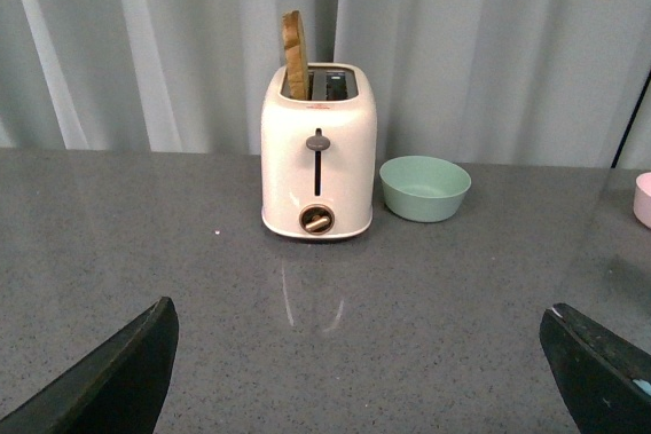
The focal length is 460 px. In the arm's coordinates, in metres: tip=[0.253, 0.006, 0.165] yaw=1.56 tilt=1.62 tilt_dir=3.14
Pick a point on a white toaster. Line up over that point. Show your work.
White toaster: at (319, 140)
Where the gripper would land: below the image
Error right in the image ≈ -0.003 m
Error up in the image ≈ 0.354 m
Image right, in the arm's axes = (cos(yaw), sin(yaw)) = (cos(1.56), sin(1.56)) = (0.011, 1.000)
Image up, in the arm's axes = (-sin(yaw), cos(yaw)) = (-1.000, 0.011)
Move = error right × image right + error up × image up = -0.003 × (0.011, 1.000) + 0.354 × (-1.000, 0.011) = (-0.354, 0.001) m
New position = tip + move = (0.253, 0.006) + (-0.354, 0.001) = (-0.101, 0.007) m
Distance to move = √((-0.354)² + 0.001²) = 0.354 m
Lined up before moving (within 0.02 m)? 0.354 ≥ 0.02, so no
